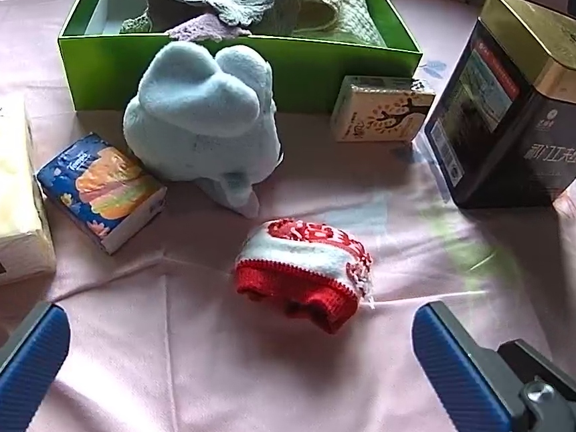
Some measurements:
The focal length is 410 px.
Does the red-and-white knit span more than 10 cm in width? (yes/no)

No.

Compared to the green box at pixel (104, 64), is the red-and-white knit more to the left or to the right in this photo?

Right.

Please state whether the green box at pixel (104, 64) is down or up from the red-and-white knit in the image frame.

Up.

